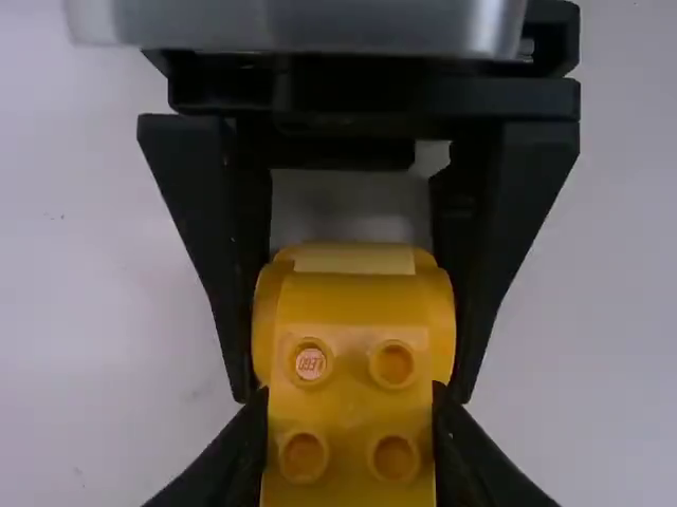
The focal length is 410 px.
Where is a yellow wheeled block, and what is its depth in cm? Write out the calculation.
Position in the image: (353, 337)
Opposite edges: (257, 375), (450, 375)
Size in the image = 450 - 257 = 193 px
Actual size ≈ 4.4 cm
Depth = focal length * actual size / size in the image = 410 * 4.4 / 193 = 9.3 cm
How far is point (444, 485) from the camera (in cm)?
7.3
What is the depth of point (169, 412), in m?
0.131
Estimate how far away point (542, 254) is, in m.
0.148
